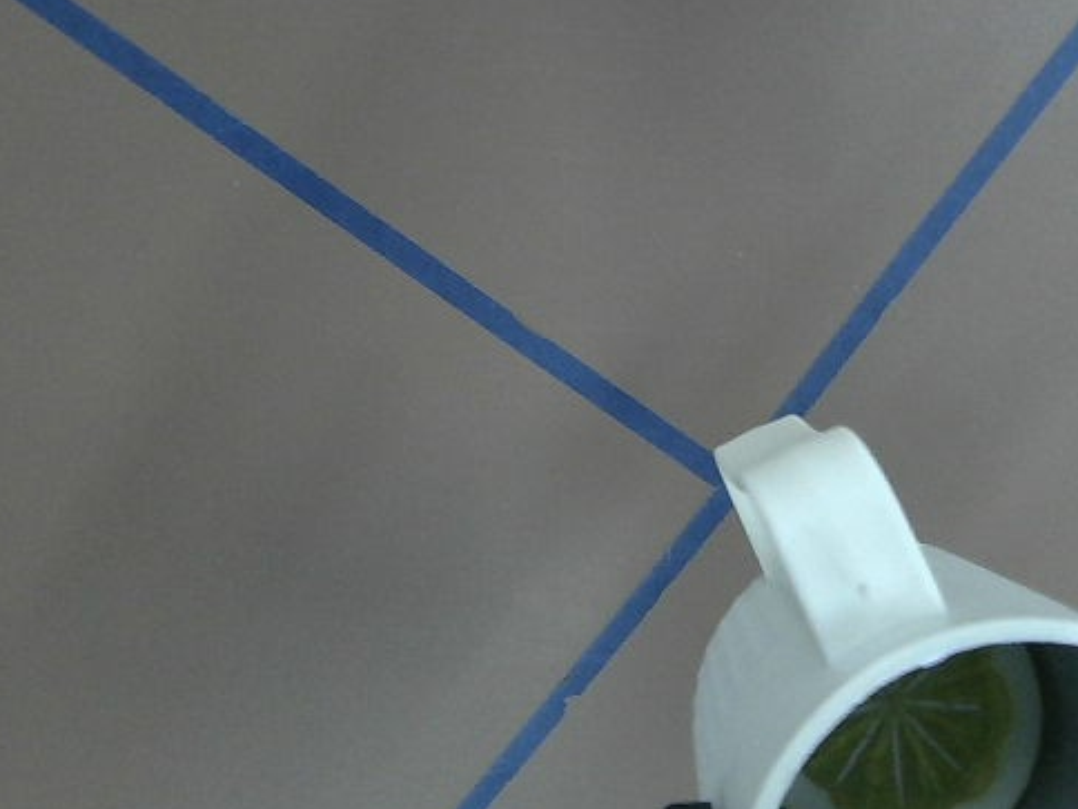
The handle narrower than 40 millimeters? Yes or no? -> yes
Would moving the handle left or right bring it to the horizontal centre of the image? -> left
